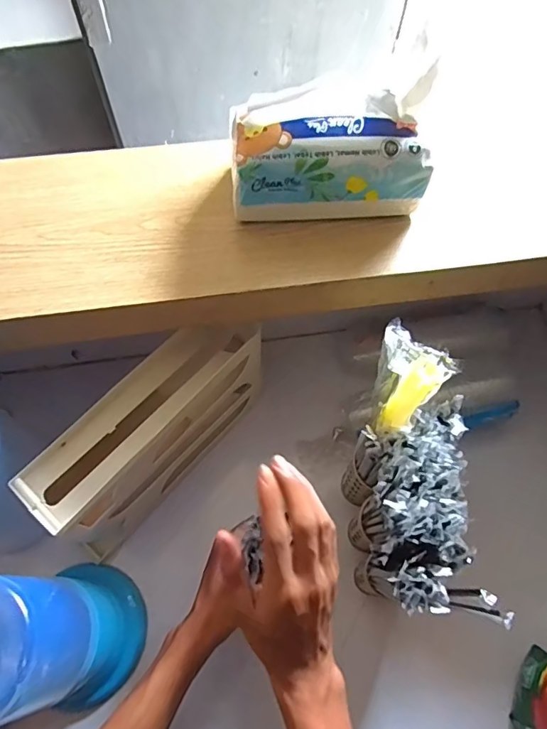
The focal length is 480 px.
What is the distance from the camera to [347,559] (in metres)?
0.61

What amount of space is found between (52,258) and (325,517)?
0.34m

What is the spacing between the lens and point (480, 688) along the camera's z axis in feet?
1.80

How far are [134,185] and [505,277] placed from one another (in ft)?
1.25

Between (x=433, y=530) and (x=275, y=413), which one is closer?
(x=433, y=530)

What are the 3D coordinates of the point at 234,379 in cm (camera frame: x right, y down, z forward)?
(-4.6, 1.7, 56.7)

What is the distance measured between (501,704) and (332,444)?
1.141 feet

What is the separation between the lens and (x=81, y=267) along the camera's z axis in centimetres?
44.1

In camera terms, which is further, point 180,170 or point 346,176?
point 180,170

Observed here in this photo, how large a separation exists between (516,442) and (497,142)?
1.265ft

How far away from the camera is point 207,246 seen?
460 millimetres

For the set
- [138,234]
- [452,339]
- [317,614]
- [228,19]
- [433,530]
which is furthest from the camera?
[228,19]

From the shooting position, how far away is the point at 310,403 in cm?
70.2

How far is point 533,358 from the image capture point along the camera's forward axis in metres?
0.67

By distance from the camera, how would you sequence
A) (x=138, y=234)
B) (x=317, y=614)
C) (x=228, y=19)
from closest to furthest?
(x=317, y=614) → (x=138, y=234) → (x=228, y=19)

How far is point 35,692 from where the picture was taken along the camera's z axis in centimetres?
41.1

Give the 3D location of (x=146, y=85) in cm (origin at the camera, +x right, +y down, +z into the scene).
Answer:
(-38.5, -84.6, 144.1)

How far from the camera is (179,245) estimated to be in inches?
17.93

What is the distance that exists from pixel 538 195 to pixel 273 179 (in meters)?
0.30

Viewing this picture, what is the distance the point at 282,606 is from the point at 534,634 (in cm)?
43.3

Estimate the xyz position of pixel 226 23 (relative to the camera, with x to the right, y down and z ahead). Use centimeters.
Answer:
(-13.5, -97.3, 135.8)

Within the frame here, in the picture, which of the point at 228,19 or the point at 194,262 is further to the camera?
the point at 228,19

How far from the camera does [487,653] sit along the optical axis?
0.56 meters
